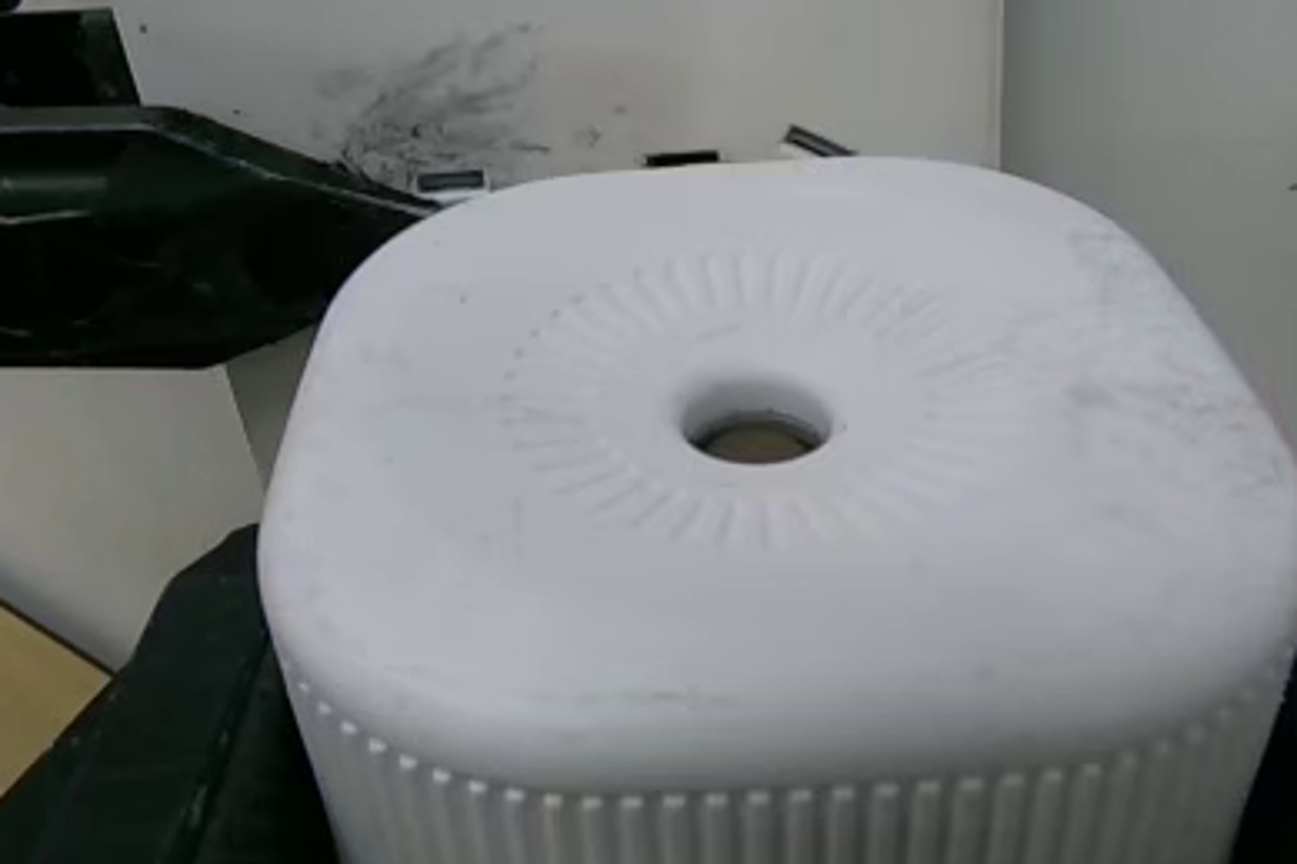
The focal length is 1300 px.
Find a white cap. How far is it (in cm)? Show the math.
Position in the image: (785, 805)
Edge pixels: (294, 694), (1293, 646)
Span in pixels = √((1293 − 294)² + (694 − 646)²) = 1000 px
Real span ≈ 4.9 cm
Distance = focal length × real span ÷ span in pixels = 1300 × 4.9 ÷ 1000 = 6.4 cm
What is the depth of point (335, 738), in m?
0.064
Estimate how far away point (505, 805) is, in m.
0.061
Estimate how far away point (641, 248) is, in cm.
8.7
